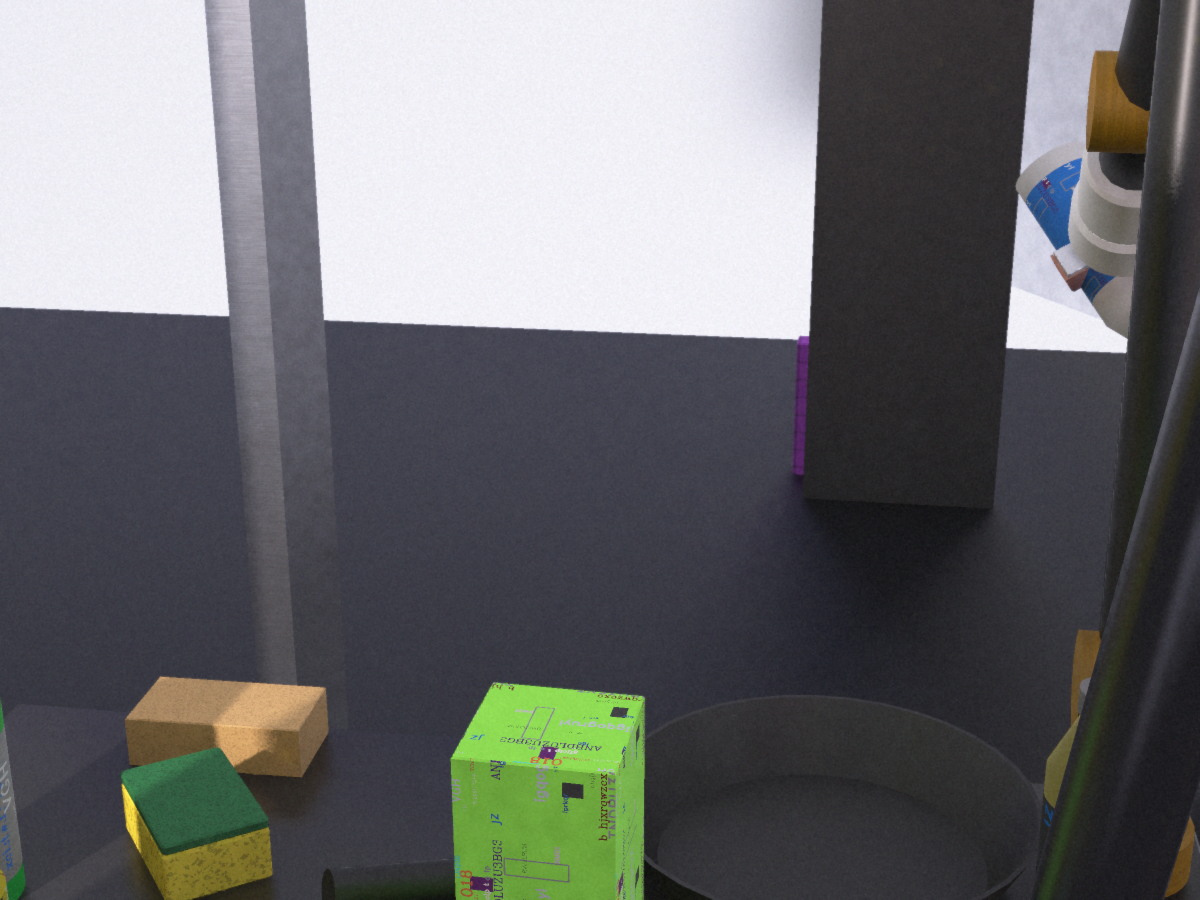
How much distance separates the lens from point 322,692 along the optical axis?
109.3 centimetres

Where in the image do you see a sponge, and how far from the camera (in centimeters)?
(196, 825), 93.6 centimeters

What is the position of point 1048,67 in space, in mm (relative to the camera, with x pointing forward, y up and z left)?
(5634, 1270, -1489)

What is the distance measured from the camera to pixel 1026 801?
3.125ft

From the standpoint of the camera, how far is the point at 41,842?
0.990 meters

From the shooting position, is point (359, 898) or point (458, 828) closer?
point (458, 828)

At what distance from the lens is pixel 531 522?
3914 millimetres

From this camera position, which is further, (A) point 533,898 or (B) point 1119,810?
(A) point 533,898

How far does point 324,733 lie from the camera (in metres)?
1.101

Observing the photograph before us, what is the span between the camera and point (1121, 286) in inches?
46.88

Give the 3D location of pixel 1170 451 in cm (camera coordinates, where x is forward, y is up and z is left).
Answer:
(56.3, -0.1, -18.9)

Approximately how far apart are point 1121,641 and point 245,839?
53.8 cm

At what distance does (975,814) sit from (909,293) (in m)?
2.943

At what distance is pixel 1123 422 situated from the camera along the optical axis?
2.896 ft

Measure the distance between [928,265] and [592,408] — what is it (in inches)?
47.58

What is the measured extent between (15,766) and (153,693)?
9.5 cm

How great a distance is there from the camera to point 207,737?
1.057 m

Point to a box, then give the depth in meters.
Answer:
[230,724], 1.053 meters

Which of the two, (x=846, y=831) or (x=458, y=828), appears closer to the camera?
(x=458, y=828)
